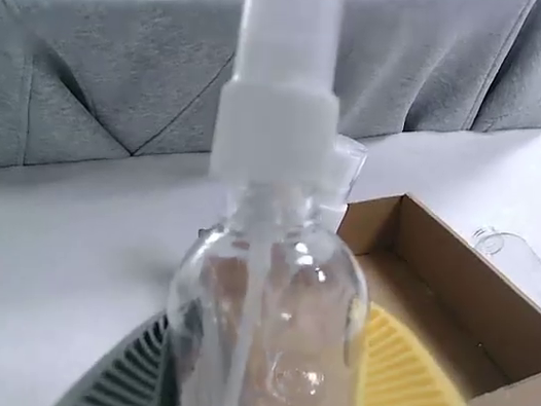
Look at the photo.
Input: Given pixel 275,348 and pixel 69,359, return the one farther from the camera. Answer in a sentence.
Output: The more distant is pixel 69,359.
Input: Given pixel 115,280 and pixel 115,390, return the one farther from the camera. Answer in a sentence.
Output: The more distant is pixel 115,280.
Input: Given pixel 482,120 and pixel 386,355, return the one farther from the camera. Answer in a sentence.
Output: The more distant is pixel 482,120.
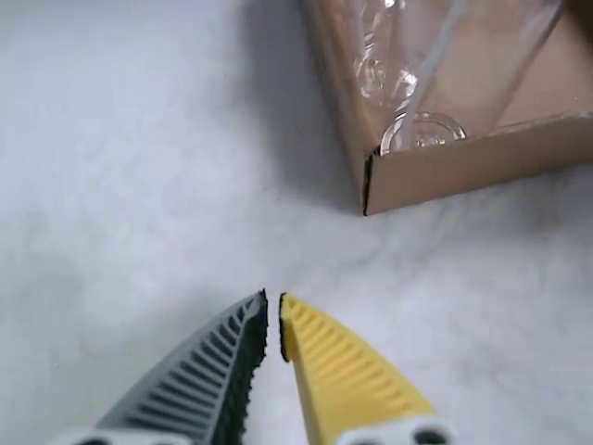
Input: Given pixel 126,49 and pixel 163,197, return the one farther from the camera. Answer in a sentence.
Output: The more distant is pixel 126,49.
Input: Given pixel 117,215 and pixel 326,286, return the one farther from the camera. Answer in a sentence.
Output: The more distant is pixel 117,215.
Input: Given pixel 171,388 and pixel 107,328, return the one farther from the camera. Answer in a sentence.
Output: The more distant is pixel 107,328.
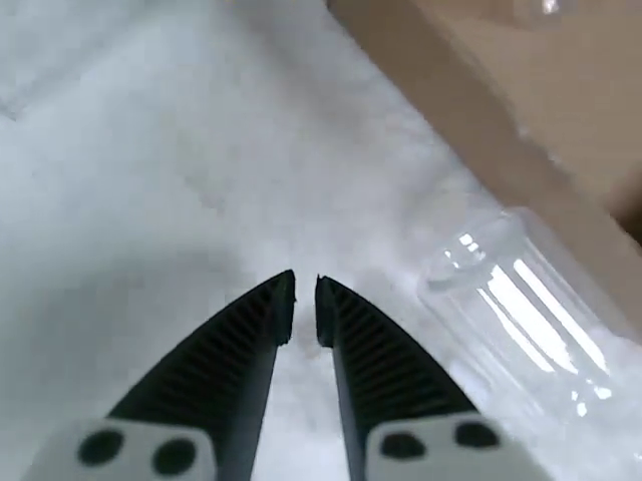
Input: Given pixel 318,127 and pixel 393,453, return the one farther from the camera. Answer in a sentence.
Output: The more distant is pixel 318,127.
